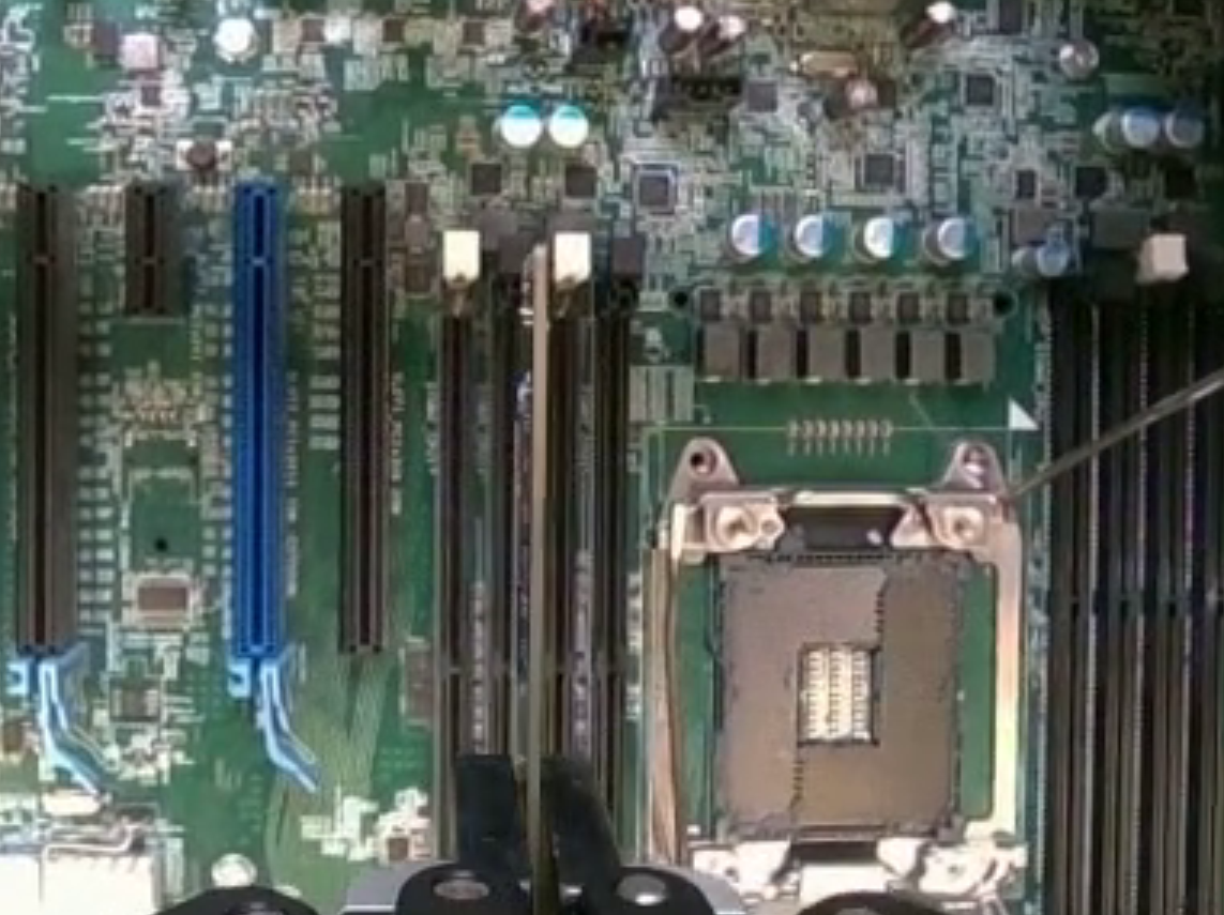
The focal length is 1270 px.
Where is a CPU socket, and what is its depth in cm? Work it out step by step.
Position in the image: (836, 672)
Opposite edges: (647, 672), (1020, 672)
Apparent size = 1020 − 647 = 373 px
True size ≈ 7.7 cm
Depth = focal length × true size / apparent size = 1270 × 7.7 / 373 = 26.2 cm
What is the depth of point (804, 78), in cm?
25.3
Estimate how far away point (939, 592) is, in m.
0.254
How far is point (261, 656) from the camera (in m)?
0.239
